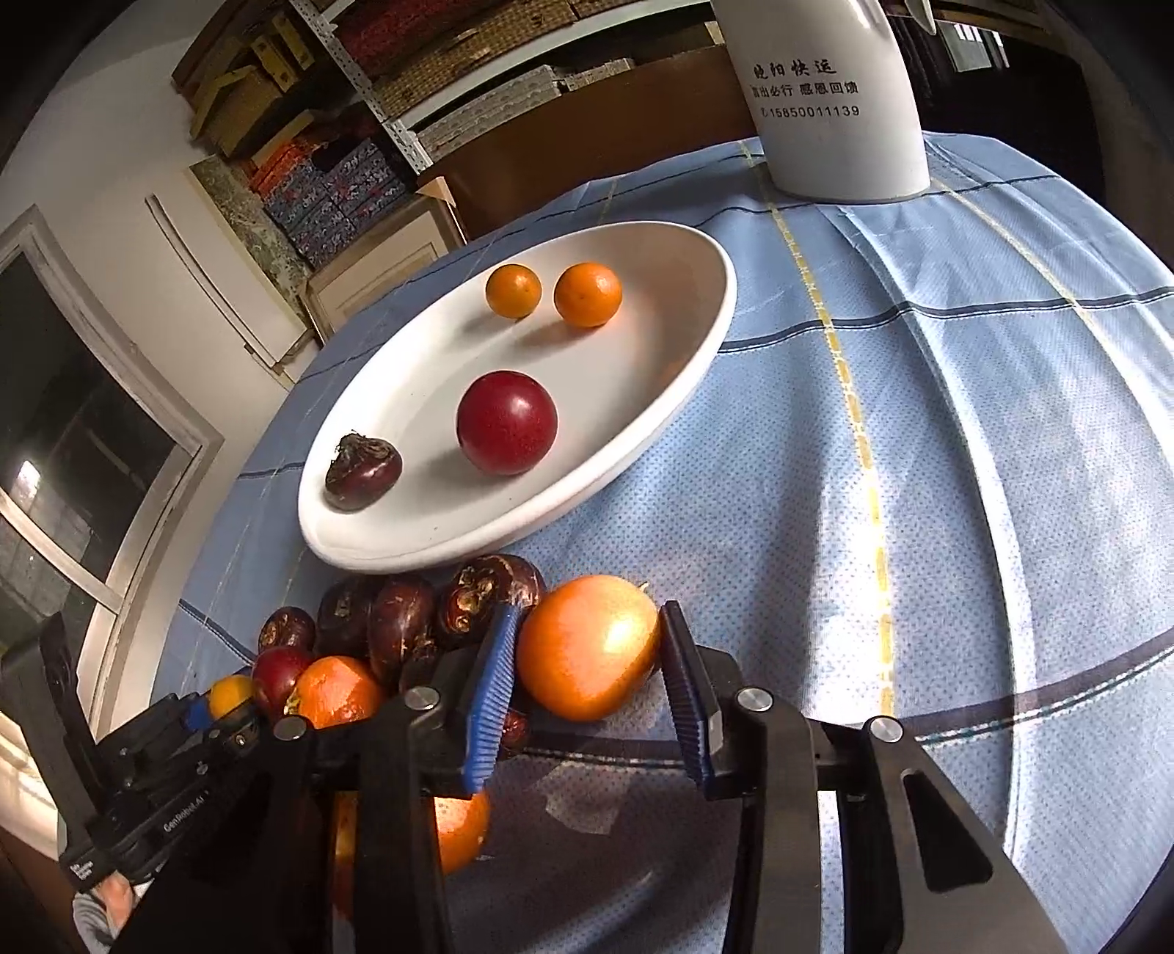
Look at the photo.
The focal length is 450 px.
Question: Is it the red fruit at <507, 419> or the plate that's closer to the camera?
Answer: The red fruit.

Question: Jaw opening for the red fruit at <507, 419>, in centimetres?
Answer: 4.0 cm.

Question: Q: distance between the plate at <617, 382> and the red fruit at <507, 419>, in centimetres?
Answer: 6.0 cm.

